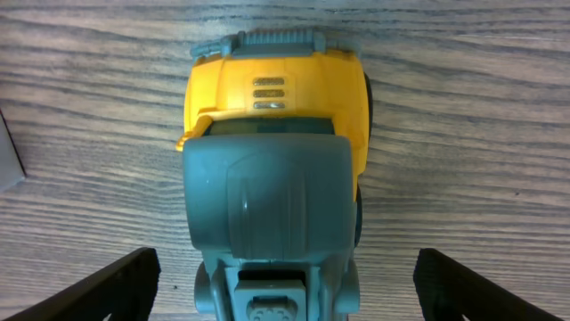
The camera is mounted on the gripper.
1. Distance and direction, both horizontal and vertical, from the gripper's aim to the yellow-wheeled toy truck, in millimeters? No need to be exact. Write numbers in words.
two millimetres to the left and forty-eight millimetres up
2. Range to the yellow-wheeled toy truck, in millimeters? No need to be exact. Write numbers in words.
sixty-two millimetres
